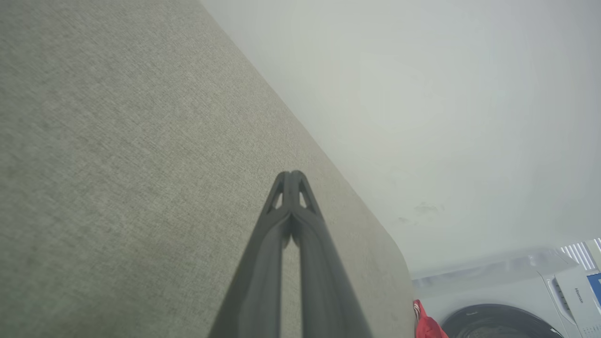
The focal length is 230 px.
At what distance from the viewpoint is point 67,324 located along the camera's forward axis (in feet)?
0.336

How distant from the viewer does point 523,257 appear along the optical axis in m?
0.931

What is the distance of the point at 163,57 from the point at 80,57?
0.075 m

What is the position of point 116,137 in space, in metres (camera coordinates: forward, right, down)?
(0.153, -0.124, -0.015)

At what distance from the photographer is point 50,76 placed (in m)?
0.135

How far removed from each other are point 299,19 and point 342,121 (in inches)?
10.94

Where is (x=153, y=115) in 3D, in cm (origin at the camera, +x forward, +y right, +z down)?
(18.3, -11.7, -3.6)

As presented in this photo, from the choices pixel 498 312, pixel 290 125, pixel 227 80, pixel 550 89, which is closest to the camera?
pixel 227 80

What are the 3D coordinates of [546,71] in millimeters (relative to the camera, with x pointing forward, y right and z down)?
(525, 600, -215)

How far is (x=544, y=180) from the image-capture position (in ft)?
2.342

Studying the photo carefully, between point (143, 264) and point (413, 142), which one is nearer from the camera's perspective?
point (143, 264)

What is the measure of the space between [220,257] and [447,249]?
43.60 inches

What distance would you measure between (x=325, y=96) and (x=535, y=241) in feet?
3.565

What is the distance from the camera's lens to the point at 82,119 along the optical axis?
0.461 feet

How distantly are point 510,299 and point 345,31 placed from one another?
46.73 inches

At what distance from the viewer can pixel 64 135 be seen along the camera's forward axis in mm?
129

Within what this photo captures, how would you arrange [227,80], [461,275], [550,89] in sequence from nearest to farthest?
1. [227,80]
2. [550,89]
3. [461,275]

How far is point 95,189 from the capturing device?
13.2 cm

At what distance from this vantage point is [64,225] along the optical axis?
0.115 metres

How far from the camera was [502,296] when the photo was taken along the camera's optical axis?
2.911 ft

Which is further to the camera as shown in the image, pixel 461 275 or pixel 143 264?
pixel 461 275

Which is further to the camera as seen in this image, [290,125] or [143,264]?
[290,125]

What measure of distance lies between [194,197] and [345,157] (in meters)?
0.596
